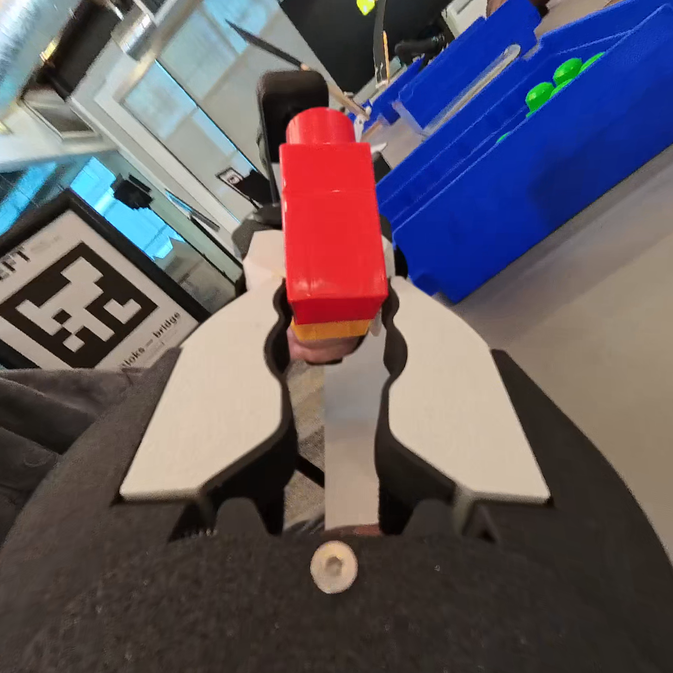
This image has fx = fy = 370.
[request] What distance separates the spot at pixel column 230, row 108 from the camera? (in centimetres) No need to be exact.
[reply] Approximately 439cm
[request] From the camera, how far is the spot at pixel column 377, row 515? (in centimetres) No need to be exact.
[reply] Approximately 26cm
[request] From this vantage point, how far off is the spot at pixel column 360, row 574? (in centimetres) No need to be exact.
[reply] Approximately 5cm
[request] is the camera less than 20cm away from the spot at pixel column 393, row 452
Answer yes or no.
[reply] Yes
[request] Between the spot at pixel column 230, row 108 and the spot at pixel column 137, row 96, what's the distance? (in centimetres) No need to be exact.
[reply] Approximately 110cm
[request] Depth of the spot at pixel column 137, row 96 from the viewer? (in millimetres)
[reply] Approximately 4286mm
